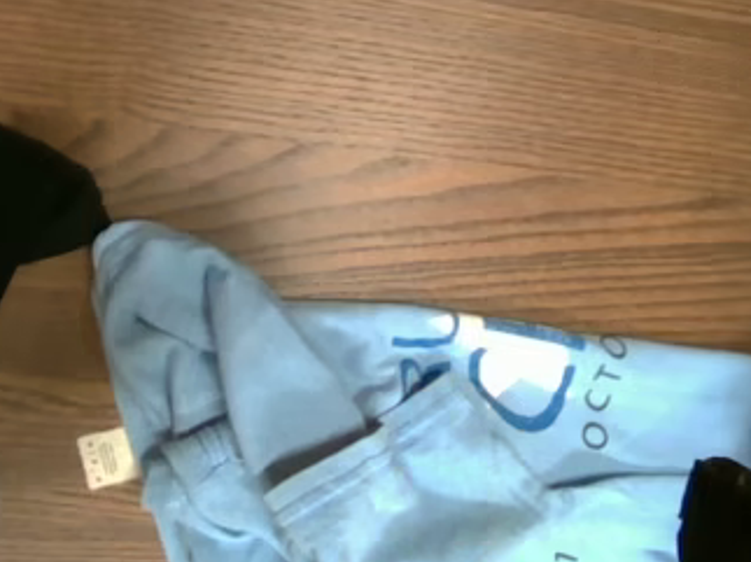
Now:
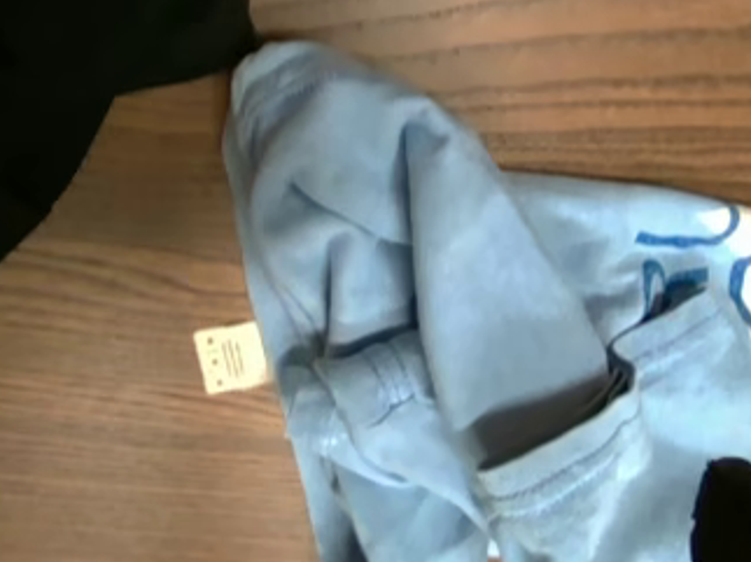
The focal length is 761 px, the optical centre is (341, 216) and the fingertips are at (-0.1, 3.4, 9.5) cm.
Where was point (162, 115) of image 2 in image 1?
[50, 277]
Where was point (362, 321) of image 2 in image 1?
[194, 411]
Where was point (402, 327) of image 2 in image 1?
[223, 414]
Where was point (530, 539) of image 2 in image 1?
[300, 540]
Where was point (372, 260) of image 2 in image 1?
[195, 365]
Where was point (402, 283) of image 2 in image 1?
[219, 381]
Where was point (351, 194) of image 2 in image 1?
[174, 317]
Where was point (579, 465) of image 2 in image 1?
[331, 483]
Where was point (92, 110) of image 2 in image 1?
out of view
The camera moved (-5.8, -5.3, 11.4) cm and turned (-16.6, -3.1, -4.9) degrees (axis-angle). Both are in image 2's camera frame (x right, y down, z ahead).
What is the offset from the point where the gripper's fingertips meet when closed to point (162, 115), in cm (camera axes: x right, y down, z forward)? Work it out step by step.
Same point in image 1: (50, 277)
Lens distortion: small
Corrected for the turn = (50, 277) rotated by (16.6, 3.1, 4.9) degrees = (96, 31)
Shift in y = 31 − 115 = -84 px
Pixels from centre = 31 − 216 = -185 px
Depth = (focal length × move down − pixels from centre × move ahead) ÷ shift = (761 × (-5.3) − (-185) × 11.4) ÷ (-84) = (-4033.3 − (-2109)) ÷ (-84) = -1924.3 ÷ (-84) = 22.9 cm
Right of the camera = (x − centre x) × depth ÷ focal length = (162 − 341) × 22.9 ÷ 761 = -5.4 cm
Down from the camera = (y − centre y) × depth ÷ focal length = (115 − 216) × 22.9 ÷ 761 = -3.0 cm
Offset = (right, down, depth) − fingertips = (-5.4, -3.0, 22.9) − (-0.1, 3.4, 9.5) = (-5.3, -6.4, 13.4) cm
Would the fingertips close on that exact spot? no
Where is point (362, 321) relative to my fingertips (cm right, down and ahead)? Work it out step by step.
Same point in image 1: (194, 411)
Lens distortion: small
Corrected for the turn = (194, 411) rotated by (16.6, 3.1, 4.9) degrees = (234, 175)
Shift in y = 175 − 321 = -146 px
Pixels from centre = 175 − 216 = -41 px
Depth = (focal length × move down − pixels from centre × move ahead) ÷ shift = (761 × (-5.3) − (-41) × 11.4) ÷ (-146) = (-4033.3 − (-467.4)) ÷ (-146) = -3565.9 ÷ (-146) = 24.4 cm
Right of the camera = (x − centre x) × depth ÷ focal length = (362 − 341) × 24.4 ÷ 761 = 0.7 cm
Down from the camera = (y − centre y) × depth ÷ focal length = (321 − 216) × 24.4 ÷ 761 = 3.4 cm
Offset = (right, down, depth) − fingertips = (0.7, 3.4, 24.4) − (-0.1, 3.4, 9.5) = (0.8, 0.0, 14.9) cm
Would the fingertips close on that exact spot? no
